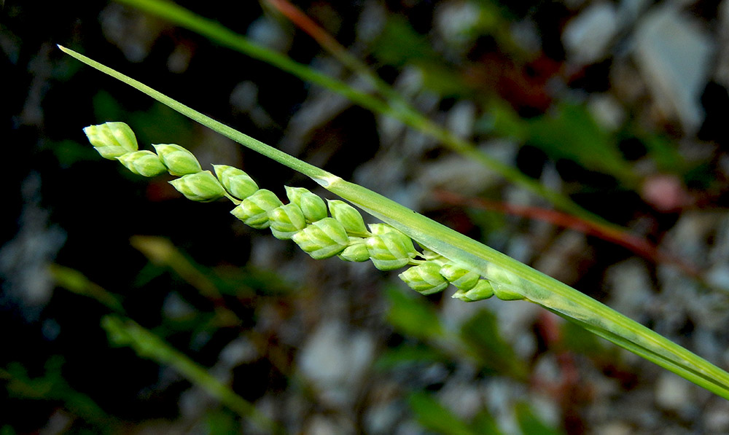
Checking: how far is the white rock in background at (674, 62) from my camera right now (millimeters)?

I'd say 108 mm.

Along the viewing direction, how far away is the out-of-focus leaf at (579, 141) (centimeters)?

It's roughly 10.2 cm from the lens.

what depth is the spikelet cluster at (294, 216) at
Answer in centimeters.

About 4.4 cm from the camera.

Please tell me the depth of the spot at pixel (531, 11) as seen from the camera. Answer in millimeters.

Depth: 126 mm.

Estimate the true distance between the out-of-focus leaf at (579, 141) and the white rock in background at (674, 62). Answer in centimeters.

Best guess: 2.3 cm.

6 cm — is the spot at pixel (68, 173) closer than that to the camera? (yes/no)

no

